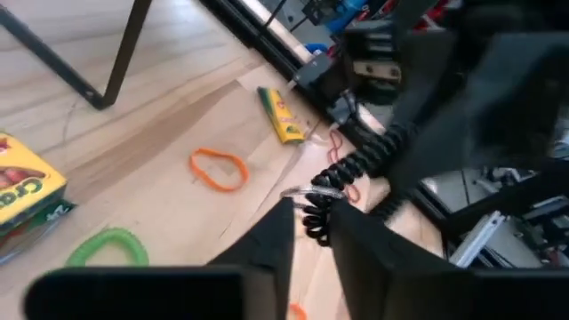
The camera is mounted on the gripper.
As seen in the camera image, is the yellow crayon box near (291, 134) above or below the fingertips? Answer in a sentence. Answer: The yellow crayon box near (291, 134) appears above the fingertips in the camera image.
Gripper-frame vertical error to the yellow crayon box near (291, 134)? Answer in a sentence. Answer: In the tool frame, the vertical correction needed to align with the yellow crayon box near (291, 134) is 2in down.
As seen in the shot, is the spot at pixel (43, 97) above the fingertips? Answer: Yes.
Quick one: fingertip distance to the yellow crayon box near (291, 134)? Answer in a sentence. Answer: The gap from the gripper tips to the yellow crayon box near (291, 134) is around 12in.
